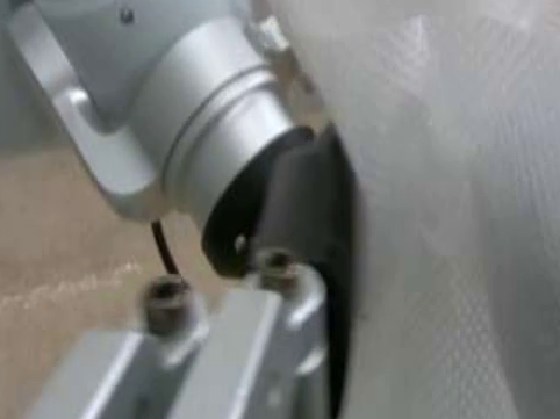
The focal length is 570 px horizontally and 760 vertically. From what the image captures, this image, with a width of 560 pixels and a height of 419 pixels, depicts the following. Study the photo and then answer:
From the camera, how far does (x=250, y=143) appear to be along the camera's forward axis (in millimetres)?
253

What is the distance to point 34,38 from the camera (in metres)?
0.286

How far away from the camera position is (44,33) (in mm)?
286

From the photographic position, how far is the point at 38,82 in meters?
0.283

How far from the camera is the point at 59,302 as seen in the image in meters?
1.049

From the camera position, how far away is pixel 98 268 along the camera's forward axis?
112.8 centimetres

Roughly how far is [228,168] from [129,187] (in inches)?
2.13

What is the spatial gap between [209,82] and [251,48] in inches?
1.11

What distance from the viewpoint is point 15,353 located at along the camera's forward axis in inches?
37.62

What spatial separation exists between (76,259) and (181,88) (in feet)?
3.131

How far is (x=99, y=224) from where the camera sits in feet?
4.124

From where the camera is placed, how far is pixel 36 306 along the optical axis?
103.9 centimetres

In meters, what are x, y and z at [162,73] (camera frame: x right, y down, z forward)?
(-0.052, -0.047, 0.265)

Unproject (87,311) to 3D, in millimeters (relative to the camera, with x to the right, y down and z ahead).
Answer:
(-315, 126, 1032)

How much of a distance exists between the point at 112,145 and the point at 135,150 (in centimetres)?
1.2

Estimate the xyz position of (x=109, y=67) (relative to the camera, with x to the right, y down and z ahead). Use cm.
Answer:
(-7.6, -4.9, 27.2)

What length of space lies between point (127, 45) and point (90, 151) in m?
0.043

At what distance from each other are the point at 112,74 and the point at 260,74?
0.067m
